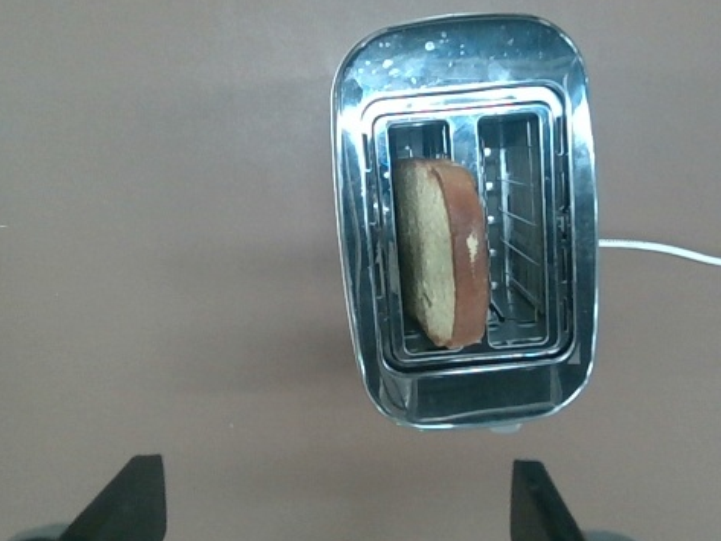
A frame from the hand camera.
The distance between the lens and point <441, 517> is 58.9cm.
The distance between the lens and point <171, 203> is 53.6cm.
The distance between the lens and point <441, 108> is 33.6cm.
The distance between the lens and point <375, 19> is 49.9cm.
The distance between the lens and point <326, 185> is 52.8cm.
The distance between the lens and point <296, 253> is 54.1cm.
